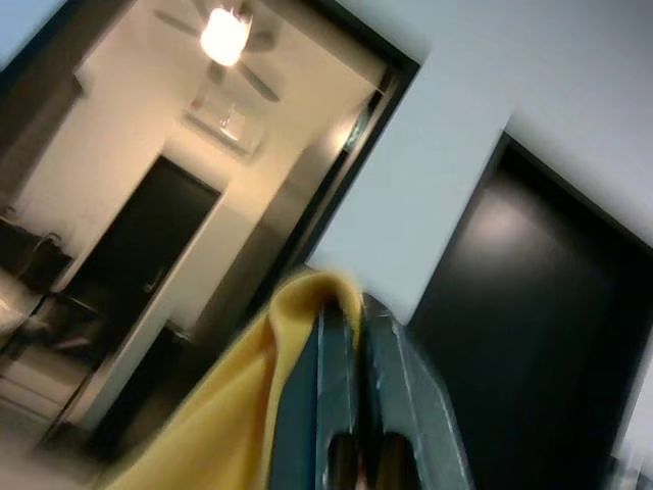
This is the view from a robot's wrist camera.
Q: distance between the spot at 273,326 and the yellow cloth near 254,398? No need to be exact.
17 millimetres.
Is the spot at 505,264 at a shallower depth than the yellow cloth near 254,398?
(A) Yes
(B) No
B
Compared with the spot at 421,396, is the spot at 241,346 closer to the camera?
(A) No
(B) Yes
A
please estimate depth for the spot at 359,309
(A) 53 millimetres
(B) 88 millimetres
B
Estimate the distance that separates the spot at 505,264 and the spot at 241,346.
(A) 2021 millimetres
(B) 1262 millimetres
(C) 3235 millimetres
B
